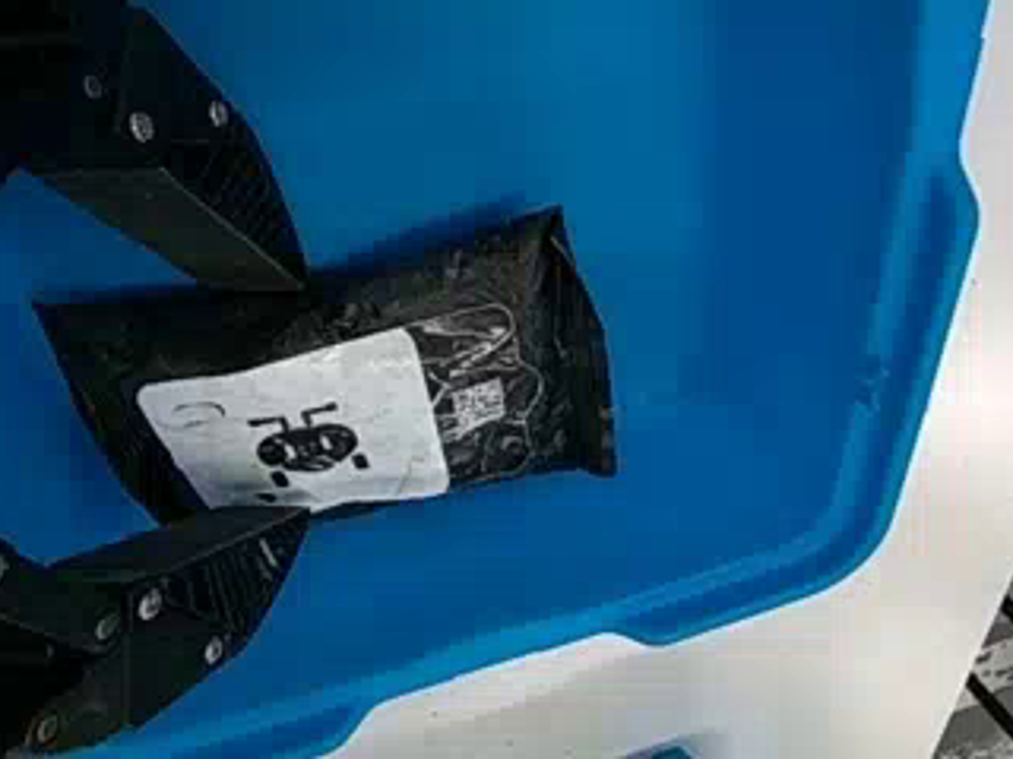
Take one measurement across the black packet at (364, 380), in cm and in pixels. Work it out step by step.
Physical size: about 13.7 cm
Opposite edges: (94, 431), (602, 337)
Apparent size = sqrt((602 - 94)^2 + (431 - 337)^2) = 517 px
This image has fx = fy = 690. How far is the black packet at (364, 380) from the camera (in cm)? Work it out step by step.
Depth = focal length * physical size / apparent size = 690 * 13.7 / 517 = 18.3 cm
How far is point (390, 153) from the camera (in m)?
0.178
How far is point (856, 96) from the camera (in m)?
0.148
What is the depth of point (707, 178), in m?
0.204
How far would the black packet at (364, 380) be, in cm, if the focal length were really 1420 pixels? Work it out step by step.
Depth = focal length * physical size / apparent size = 1420 * 13.7 / 517 = 37.6 cm
